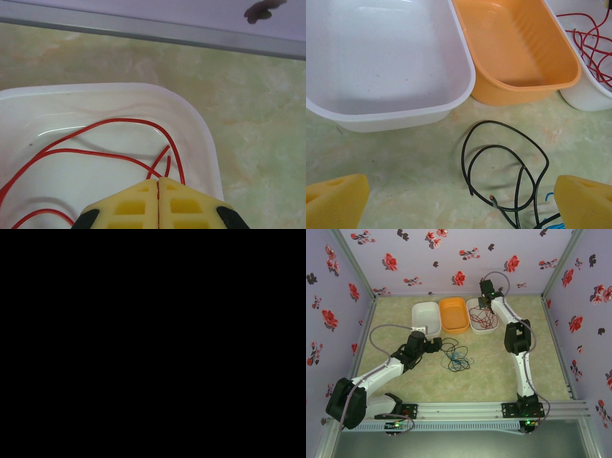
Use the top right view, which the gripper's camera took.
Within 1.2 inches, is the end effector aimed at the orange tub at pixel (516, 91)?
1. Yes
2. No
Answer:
2.
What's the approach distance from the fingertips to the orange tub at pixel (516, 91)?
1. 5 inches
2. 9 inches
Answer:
1.
